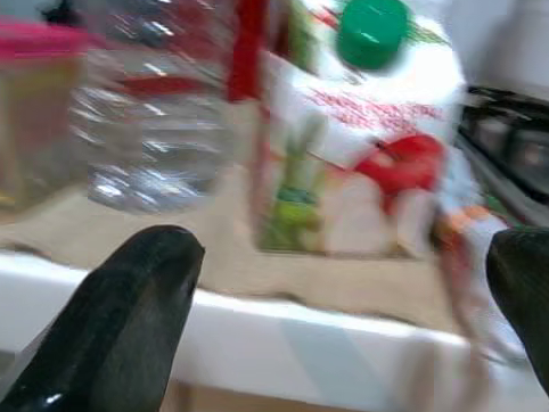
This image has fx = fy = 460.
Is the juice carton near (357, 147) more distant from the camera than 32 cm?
No

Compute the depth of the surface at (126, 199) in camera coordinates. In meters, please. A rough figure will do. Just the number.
0.19

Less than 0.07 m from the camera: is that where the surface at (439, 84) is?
No

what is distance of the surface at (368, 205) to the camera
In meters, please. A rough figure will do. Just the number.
0.16

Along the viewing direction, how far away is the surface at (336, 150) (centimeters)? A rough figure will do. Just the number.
15

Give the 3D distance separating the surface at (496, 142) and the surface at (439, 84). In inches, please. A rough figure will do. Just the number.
8

